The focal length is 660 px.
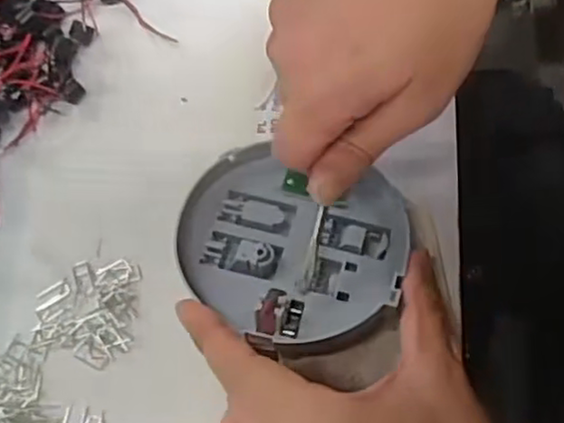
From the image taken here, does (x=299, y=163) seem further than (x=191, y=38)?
No

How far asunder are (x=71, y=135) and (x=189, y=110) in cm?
6.1

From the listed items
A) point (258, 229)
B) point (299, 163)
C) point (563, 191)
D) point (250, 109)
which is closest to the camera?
point (299, 163)

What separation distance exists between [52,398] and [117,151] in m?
0.126

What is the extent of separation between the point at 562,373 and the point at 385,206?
6.43 inches

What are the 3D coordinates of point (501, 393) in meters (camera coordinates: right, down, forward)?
(0.133, 0.110, 0.378)

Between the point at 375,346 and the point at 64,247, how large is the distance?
0.160m

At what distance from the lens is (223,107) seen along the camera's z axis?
0.360 m

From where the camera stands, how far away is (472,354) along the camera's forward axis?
1.272 ft

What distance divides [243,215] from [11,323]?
123 millimetres

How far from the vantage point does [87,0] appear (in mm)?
376

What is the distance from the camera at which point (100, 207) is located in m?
0.344

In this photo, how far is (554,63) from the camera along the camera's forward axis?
104.8cm

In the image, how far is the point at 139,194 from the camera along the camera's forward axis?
346mm

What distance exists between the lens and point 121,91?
1.203 feet

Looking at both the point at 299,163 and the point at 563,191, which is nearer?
the point at 299,163

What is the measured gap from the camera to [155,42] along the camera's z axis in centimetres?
37.4

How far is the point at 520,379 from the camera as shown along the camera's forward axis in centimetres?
37.9

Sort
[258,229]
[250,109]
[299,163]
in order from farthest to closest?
[250,109], [258,229], [299,163]

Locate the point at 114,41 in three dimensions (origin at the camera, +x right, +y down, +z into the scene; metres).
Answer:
(-0.088, -0.089, 0.376)

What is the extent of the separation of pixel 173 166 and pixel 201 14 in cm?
9.1

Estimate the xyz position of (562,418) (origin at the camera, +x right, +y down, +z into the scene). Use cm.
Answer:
(16.4, 12.1, 36.2)
